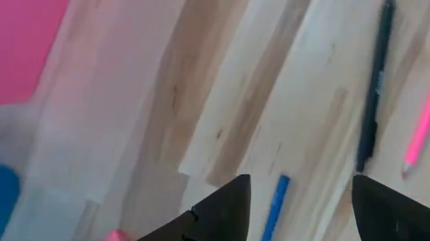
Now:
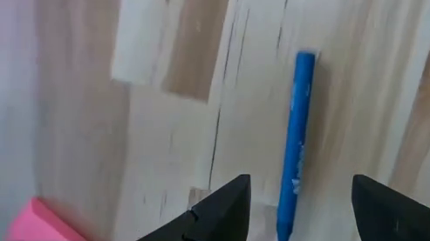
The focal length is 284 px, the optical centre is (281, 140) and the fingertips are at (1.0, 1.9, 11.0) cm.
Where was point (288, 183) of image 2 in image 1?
out of view
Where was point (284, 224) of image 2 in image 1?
out of view
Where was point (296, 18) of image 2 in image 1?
[283, 157]
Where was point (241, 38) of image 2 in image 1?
[252, 162]
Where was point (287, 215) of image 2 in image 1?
out of view
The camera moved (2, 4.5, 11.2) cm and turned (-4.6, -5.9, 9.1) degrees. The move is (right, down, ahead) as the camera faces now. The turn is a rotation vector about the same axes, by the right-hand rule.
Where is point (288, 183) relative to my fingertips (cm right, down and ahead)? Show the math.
Match in image 1: out of view, so can't triangulate
Estimated depth ≈ 12.4 cm
Right of the camera = (x − centre x) × depth ÷ focal length = (288 − 281) × 12.4 ÷ 284 = 0.3 cm
Down from the camera = (y − centre y) × depth ÷ focal length = (183 − 140) × 12.4 ÷ 284 = 1.9 cm
From the fingertips = (right, down, depth) − fingertips = (0.3, 1.9, 12.4) − (1.0, 1.9, 11.0) = (-0.7, 0.0, 1.4) cm
Is that point where the fingertips would close? maybe
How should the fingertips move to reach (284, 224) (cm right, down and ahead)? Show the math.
Match in image 1: out of view, so can't triangulate
Estimated depth ≈ 12.8 cm
Right of the camera = (x − centre x) × depth ÷ focal length = (284 − 281) × 12.8 ÷ 284 = 0.1 cm
Down from the camera = (y − centre y) × depth ÷ focal length = (224 − 140) × 12.8 ÷ 284 = 3.8 cm
From the fingertips = (right, down, depth) − fingertips = (0.1, 3.8, 12.8) − (1.0, 1.9, 11.0) = (-0.9, 1.9, 1.8) cm
Is that point where the fingertips would close? no
